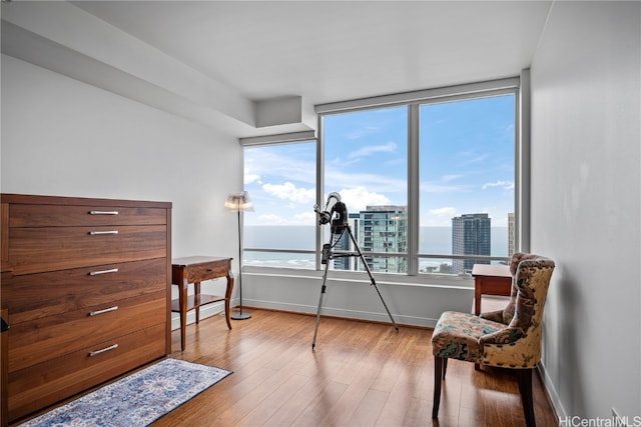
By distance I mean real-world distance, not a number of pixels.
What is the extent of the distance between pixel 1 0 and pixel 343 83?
264cm

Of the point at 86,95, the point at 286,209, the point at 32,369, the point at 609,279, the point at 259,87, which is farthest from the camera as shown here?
the point at 286,209

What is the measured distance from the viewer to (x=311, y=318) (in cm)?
425

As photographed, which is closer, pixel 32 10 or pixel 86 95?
pixel 32 10

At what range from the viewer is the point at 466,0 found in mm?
2301

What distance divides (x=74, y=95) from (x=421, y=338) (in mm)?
3725

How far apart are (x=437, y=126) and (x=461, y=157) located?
0.43 metres

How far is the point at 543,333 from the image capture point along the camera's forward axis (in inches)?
102

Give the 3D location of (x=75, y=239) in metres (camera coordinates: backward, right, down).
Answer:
(-2.37, -1.62, 0.17)

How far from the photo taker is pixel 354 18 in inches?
98.4

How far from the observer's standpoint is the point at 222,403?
2.28 metres

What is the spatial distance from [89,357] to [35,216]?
1.00 metres

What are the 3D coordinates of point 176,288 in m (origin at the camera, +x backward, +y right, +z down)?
(-3.90, -1.56, 0.82)

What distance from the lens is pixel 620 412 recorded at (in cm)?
129

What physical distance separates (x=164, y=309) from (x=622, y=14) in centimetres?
332

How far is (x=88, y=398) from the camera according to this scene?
7.57 feet

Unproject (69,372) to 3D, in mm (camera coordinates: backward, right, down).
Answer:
(-2305, -1610, 1022)

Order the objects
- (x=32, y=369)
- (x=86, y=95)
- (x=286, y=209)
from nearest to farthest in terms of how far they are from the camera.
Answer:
1. (x=32, y=369)
2. (x=86, y=95)
3. (x=286, y=209)

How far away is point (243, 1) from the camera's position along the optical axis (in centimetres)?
232

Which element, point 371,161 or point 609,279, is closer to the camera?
point 609,279

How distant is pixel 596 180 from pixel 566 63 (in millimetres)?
863

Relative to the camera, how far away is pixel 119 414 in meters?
2.13

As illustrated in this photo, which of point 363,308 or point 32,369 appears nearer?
point 32,369
